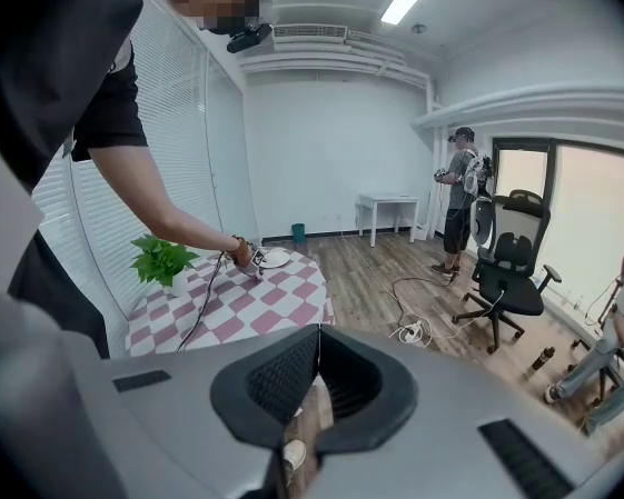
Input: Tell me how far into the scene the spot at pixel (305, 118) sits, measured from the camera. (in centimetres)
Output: 221.2 centimetres from the camera.
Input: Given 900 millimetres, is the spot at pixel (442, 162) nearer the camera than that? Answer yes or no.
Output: no
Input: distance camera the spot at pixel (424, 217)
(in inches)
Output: About 116.9 inches.
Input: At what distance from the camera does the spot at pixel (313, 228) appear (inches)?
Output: Approximately 117.6 inches.
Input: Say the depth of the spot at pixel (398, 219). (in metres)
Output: Looks like 2.949 metres.
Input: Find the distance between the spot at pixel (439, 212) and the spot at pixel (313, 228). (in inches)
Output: 95.9 inches
